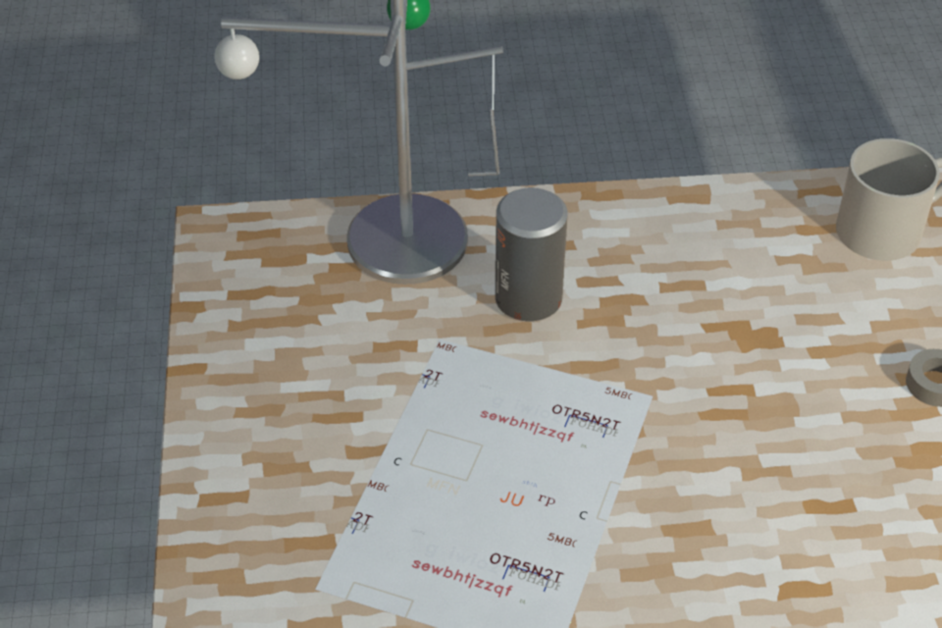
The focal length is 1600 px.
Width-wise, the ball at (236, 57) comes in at 0.04 metres.
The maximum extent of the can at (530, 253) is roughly 0.13 metres.
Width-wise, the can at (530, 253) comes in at 0.06 metres.
